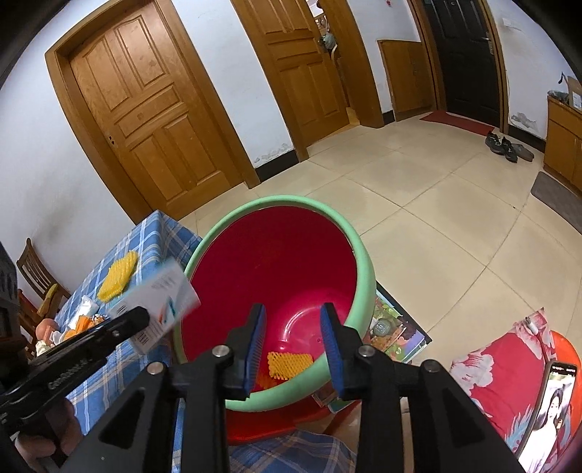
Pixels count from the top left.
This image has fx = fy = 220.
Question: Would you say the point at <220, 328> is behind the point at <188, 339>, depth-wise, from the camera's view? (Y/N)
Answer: Y

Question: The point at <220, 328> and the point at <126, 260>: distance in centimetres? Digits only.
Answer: 18.8

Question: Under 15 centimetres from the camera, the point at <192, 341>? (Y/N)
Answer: N

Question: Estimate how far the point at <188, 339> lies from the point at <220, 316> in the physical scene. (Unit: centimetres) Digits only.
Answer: 8.6

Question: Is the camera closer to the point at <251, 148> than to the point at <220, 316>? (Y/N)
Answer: N

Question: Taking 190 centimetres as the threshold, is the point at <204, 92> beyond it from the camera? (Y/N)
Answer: N

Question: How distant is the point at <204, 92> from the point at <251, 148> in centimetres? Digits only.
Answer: 54.8

